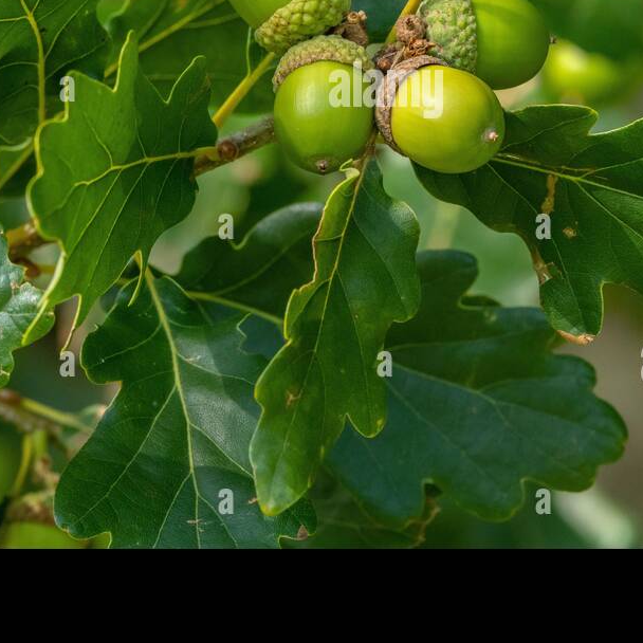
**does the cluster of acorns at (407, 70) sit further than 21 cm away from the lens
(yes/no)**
Yes.

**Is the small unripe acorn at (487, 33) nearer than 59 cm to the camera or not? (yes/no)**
Yes.

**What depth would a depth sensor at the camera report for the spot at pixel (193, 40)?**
33.4 cm.

